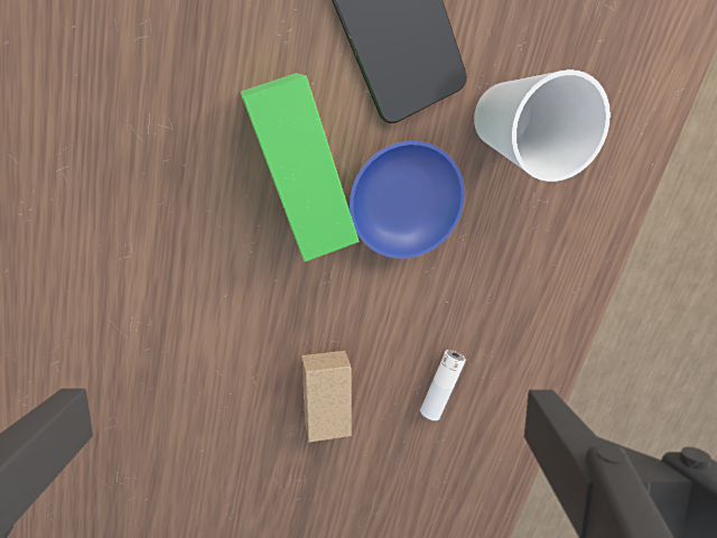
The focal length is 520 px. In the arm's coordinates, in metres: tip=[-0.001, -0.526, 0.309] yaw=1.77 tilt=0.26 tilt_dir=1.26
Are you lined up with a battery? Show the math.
Battery: at (443, 385)
Where the gripper would land: (255, 165)
Offset right in the picture ≈ 0.165 m
Offset up in the picture ≈ -0.217 m
Picture right, in the arm's axes = (cos(yaw), sin(yaw)) = (cos(1.77), sin(1.77)) = (-0.198, 0.980)
Picture up, in the arm's axes = (-sin(yaw), cos(yaw)) = (-0.980, -0.198)
Move = offset right × picture right + offset up × picture up = 0.165 × (-0.198, 0.980) + (-0.217) × (-0.980, -0.198) = (0.180, 0.205) m
Goal = tip + move = (-0.001, -0.526) + (0.180, 0.205) = (0.179, -0.321) m
Distance to move = √(0.180² + 0.205²) = 0.273 m
Lined up (within 0.02 m)? 0.273 ≥ 0.02, so no
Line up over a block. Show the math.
Block: at (300, 164)
Where the gripper would land: (255, 165)
Offset right in the picture ≈ 0.029 m
Offset up in the picture ≈ 0.012 m
Picture right, in the arm's axes = (cos(yaw), sin(yaw)) = (cos(1.77), sin(1.77)) = (-0.198, 0.980)
Picture up, in the arm's axes = (-sin(yaw), cos(yaw)) = (-0.980, -0.198)
Move = offset right × picture right + offset up × picture up = 0.029 × (-0.198, 0.980) + 0.012 × (-0.980, -0.198) = (-0.018, 0.026) m
Goal = tip + move = (-0.001, -0.526) + (-0.018, 0.026) = (-0.019, -0.500) m
Distance to move = √((-0.018)² + 0.026²) = 0.032 m
Lined up to begin with (within 0.02 m)? 0.032 ≥ 0.02, so no
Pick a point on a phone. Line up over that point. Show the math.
Phone: at (403, 53)
Where the gripper would land: (255, 165)
Offset right in the picture ≈ 0.117 m
Offset up in the picture ≈ 0.083 m
Picture right, in the arm's axes = (cos(yaw), sin(yaw)) = (cos(1.77), sin(1.77)) = (-0.198, 0.980)
Picture up, in the arm's axes = (-sin(yaw), cos(yaw)) = (-0.980, -0.198)
Move = offset right × picture right + offset up × picture up = 0.117 × (-0.198, 0.980) + 0.083 × (-0.980, -0.198) = (-0.105, 0.098) m
Goal = tip + move = (-0.001, -0.526) + (-0.105, 0.098) = (-0.106, -0.428) m
Distance to move = √((-0.105)² + 0.098²) = 0.144 m
Lined up to begin with (within 0.02 m)? 0.144 ≥ 0.02, so no
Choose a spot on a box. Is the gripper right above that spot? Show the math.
Box: at (326, 395)
Where the gripper would land: (255, 165)
Offset right in the picture ≈ 0.048 m
Offset up in the picture ≈ -0.205 m
Picture right, in the arm's axes = (cos(yaw), sin(yaw)) = (cos(1.77), sin(1.77)) = (-0.198, 0.980)
Picture up, in the arm's axes = (-sin(yaw), cos(yaw)) = (-0.980, -0.198)
Move = offset right × picture right + offset up × picture up = 0.048 × (-0.198, 0.980) + (-0.205) × (-0.980, -0.198) = (0.191, 0.088) m
Goal = tip + move = (-0.001, -0.526) + (0.191, 0.088) = (0.190, -0.438) m
Distance to move = √(0.191² + 0.088²) = 0.210 m
Lined up (within 0.02 m)? 0.210 ≥ 0.02, so no
